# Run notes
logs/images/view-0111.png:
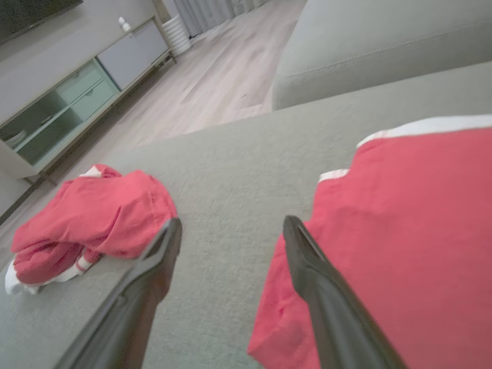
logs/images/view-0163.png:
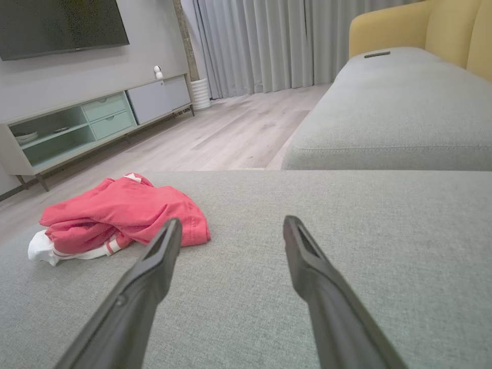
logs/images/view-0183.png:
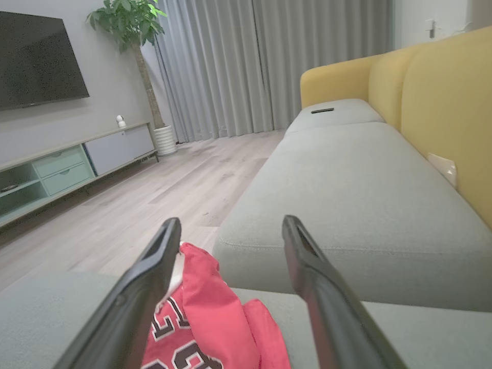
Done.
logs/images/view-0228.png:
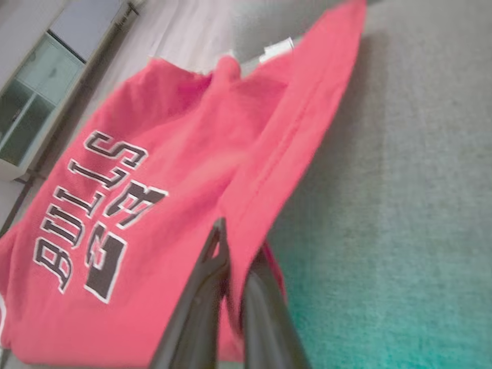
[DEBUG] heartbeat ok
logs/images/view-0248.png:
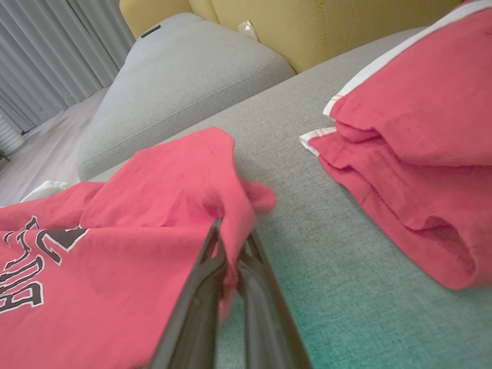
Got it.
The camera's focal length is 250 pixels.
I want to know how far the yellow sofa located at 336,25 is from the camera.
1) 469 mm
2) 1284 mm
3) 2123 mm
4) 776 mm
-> 1
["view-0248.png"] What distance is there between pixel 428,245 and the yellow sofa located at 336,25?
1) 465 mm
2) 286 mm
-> 1
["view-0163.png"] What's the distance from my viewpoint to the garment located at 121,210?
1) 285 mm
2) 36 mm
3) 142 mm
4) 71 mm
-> 1
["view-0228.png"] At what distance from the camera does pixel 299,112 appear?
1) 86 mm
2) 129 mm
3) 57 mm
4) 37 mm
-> 2
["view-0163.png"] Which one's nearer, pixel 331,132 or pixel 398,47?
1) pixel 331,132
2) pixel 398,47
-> 1
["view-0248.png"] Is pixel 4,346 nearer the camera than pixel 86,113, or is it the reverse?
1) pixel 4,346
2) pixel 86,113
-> 1
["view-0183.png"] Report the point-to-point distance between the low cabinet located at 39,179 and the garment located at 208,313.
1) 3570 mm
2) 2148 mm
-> 2
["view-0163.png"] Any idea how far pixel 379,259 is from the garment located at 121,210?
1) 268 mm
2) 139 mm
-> 1
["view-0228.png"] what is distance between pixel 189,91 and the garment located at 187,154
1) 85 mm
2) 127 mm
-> 1
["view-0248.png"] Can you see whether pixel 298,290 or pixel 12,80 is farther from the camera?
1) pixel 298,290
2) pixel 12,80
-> 2
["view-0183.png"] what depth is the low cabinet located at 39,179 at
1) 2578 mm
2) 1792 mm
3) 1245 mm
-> 2
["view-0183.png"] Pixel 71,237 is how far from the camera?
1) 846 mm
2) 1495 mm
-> 2
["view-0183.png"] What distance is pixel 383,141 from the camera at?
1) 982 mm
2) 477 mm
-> 1
